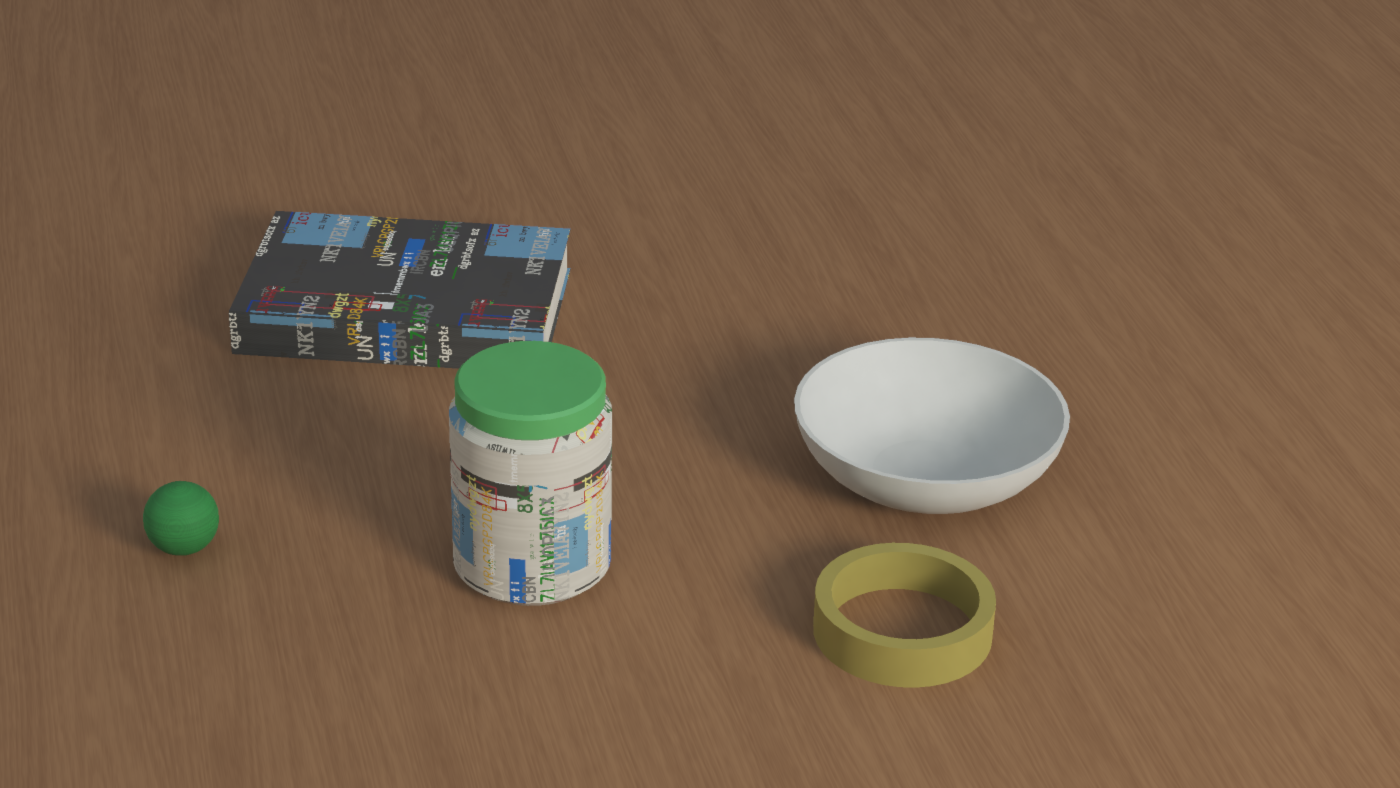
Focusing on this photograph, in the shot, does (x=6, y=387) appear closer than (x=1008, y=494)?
No

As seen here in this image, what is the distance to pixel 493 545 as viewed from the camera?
1365mm

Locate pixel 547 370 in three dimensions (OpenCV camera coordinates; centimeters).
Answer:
(-7.8, -1.2, 136.2)

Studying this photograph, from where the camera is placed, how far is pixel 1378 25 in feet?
6.74

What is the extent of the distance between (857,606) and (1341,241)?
0.54 meters

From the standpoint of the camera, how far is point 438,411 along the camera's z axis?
1.55 metres

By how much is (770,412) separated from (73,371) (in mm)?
414

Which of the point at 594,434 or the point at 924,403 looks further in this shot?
the point at 924,403

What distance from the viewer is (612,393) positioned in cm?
156.9

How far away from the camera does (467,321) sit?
1.58 meters

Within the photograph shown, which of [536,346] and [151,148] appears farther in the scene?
[151,148]

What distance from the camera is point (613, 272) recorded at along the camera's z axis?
169.3cm

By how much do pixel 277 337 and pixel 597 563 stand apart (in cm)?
30.6

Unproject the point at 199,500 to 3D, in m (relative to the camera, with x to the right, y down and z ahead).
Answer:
(-0.264, 0.056, 1.401)

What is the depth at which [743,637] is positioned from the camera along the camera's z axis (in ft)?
4.49

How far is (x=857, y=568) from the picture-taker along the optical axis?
1.39 meters

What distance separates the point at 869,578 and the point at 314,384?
37.3 centimetres

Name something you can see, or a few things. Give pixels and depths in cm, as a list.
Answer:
- book (397, 289): 160.8 cm
- ball (181, 518): 139.4 cm
